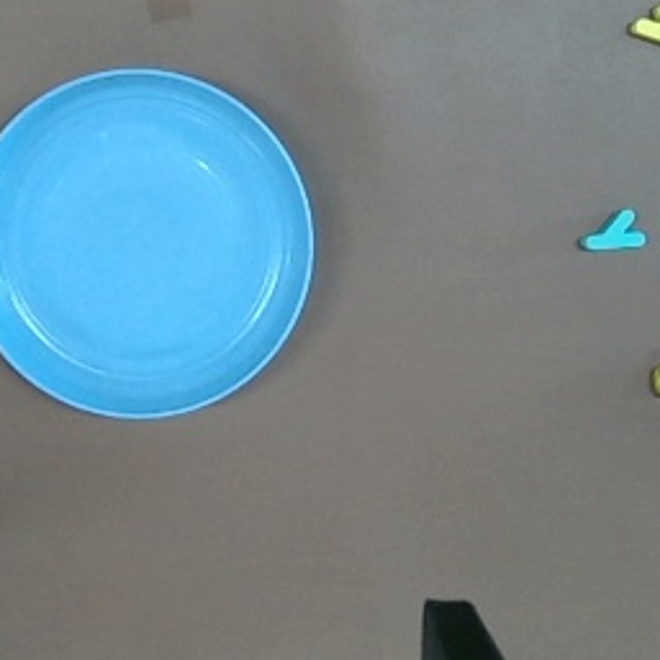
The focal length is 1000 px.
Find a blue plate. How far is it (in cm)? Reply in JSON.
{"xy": [139, 222], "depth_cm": 57.6}
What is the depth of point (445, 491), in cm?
60.0
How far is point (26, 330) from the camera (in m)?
0.576
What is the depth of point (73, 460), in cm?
59.7
